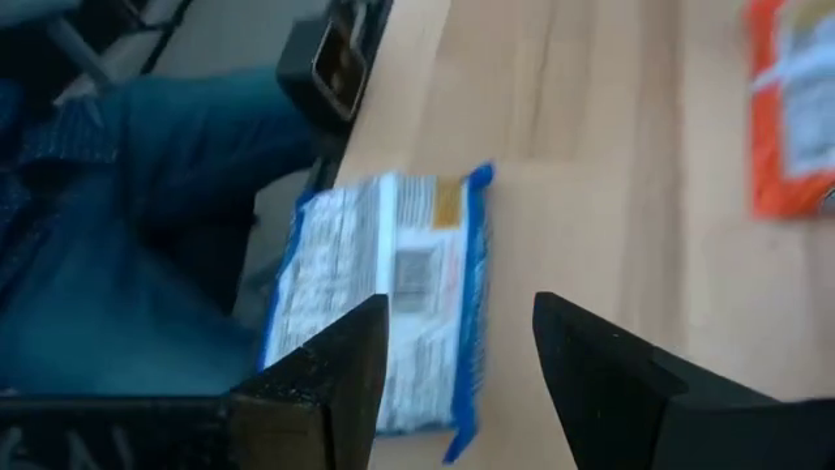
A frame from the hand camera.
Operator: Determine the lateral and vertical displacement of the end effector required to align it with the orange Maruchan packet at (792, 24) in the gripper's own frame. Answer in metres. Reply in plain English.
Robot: To center the orange Maruchan packet at (792, 24) on the tool axis, the gripper moves 0.166 m to the right and 0.081 m up.
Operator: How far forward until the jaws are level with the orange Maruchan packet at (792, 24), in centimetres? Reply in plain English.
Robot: The axial distance from the jaws to the orange Maruchan packet at (792, 24) is 12.7 cm.
